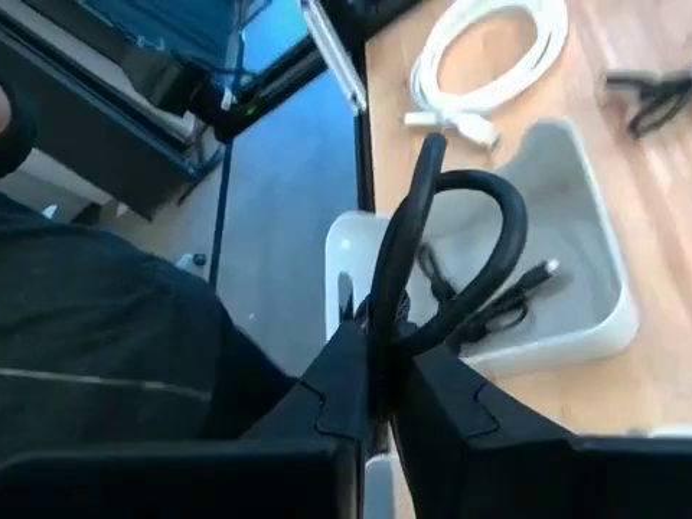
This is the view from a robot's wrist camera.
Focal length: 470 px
camera depth of the grey tray at (x=575, y=289) (feet):
1.0
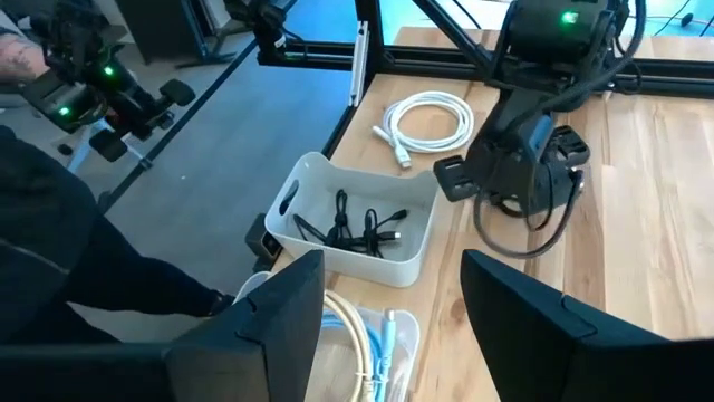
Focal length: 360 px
camera depth of the surface at (x=505, y=92) (feet):
1.1
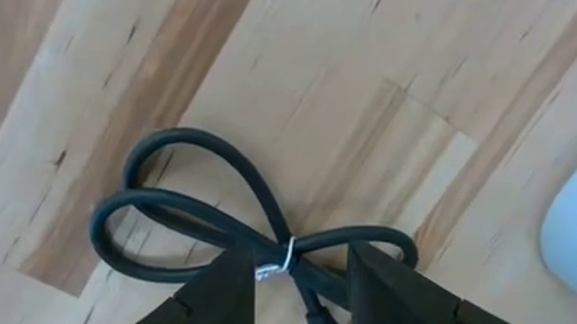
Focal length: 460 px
camera depth of the surface at (x=284, y=87) (feet):
0.5
